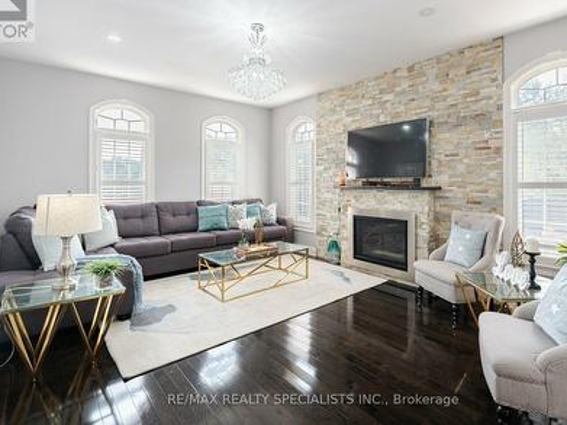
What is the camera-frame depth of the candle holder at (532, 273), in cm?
253.7
